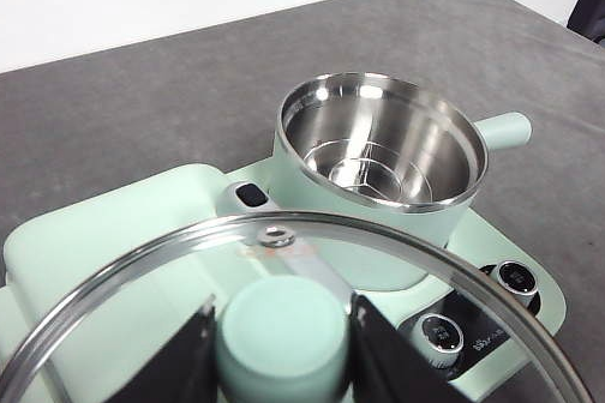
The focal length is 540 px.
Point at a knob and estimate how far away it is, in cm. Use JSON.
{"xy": [436, 336], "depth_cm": 35.8}
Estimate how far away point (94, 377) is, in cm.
30.0
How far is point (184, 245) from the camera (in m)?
0.175
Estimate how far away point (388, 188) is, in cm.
46.6
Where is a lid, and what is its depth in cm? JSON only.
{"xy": [283, 340], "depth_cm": 10.4}
